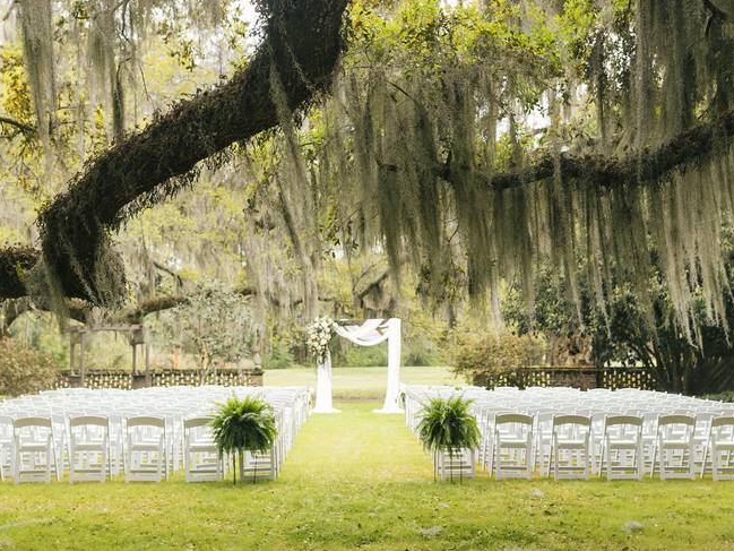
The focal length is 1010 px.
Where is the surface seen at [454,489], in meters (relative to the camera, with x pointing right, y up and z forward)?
(0.87, -2.13, 10.03)

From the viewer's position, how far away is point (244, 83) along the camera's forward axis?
538cm

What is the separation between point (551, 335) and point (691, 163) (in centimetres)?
1702

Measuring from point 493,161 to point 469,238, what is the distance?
1.89 ft

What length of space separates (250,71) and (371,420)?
15.7 meters

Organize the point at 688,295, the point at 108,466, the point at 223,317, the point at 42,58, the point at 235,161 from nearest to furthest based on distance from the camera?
1. the point at 42,58
2. the point at 688,295
3. the point at 108,466
4. the point at 235,161
5. the point at 223,317

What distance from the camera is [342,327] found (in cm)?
2267

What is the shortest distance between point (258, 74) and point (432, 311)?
309 cm

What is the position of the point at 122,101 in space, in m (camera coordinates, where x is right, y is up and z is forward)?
(-1.84, 1.31, 7.55)

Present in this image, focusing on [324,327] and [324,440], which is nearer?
[324,440]

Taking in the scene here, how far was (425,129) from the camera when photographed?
6921 millimetres

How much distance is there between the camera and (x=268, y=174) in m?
9.01

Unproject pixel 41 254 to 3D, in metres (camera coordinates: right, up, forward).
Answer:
(-2.05, 0.14, 6.30)

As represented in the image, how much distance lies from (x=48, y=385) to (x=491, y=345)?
1054 cm

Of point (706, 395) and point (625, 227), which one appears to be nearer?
point (625, 227)

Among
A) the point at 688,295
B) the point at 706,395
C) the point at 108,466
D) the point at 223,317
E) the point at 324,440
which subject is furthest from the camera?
the point at 223,317

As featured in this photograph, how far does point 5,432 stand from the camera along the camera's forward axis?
1146cm

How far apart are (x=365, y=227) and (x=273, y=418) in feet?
11.8

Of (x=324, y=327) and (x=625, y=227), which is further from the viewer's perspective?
(x=324, y=327)

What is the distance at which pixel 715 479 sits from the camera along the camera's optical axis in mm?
10647

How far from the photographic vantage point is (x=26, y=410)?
11748 mm

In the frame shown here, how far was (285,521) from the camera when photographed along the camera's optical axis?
836 cm

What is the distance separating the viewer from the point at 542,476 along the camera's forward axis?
36.1ft
